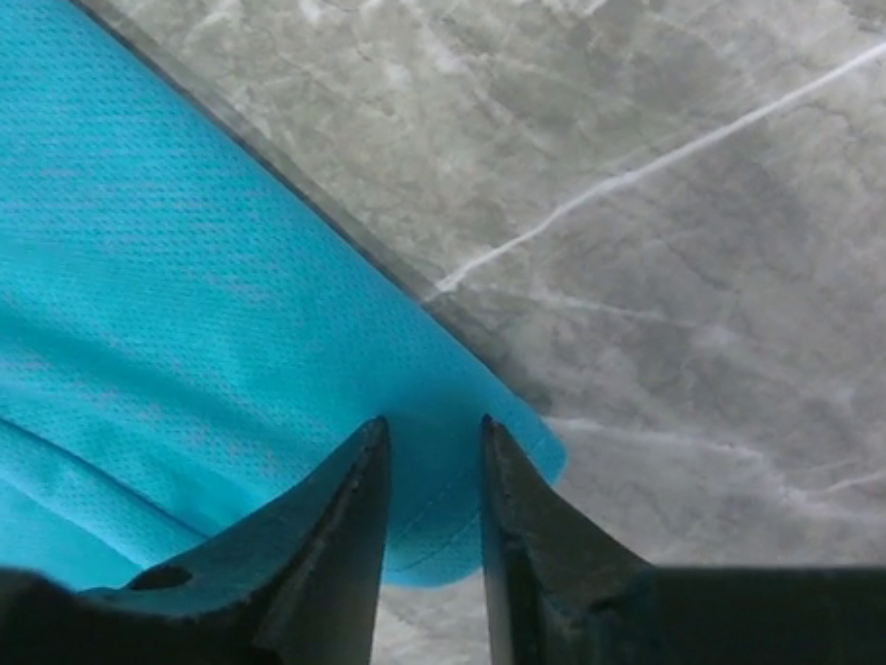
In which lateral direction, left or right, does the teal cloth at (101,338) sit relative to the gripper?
Left
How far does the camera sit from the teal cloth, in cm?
Around 14.6cm
